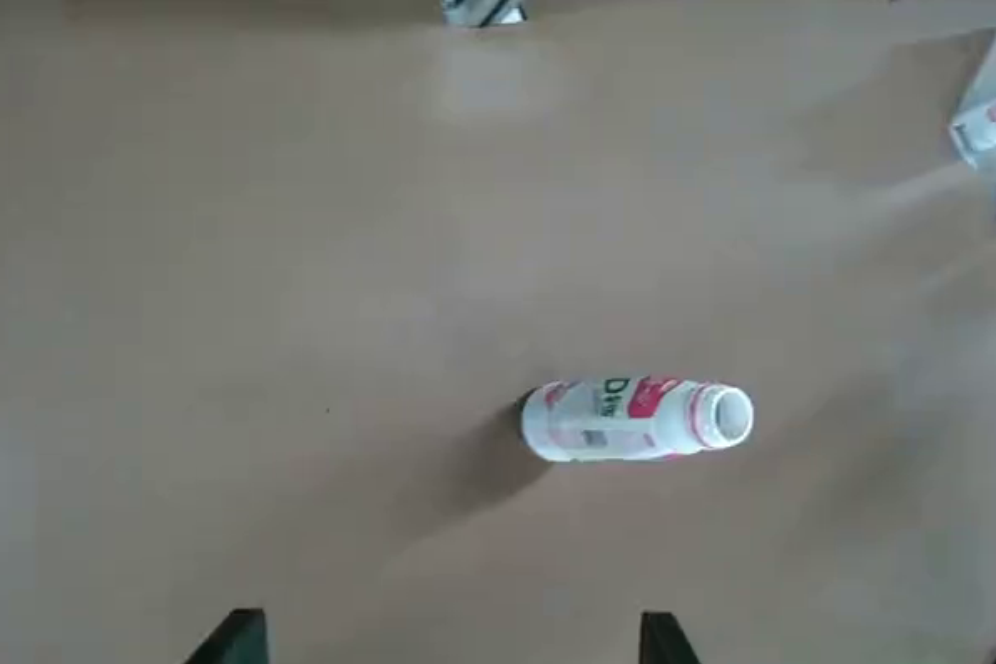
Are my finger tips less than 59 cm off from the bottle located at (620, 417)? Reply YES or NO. YES
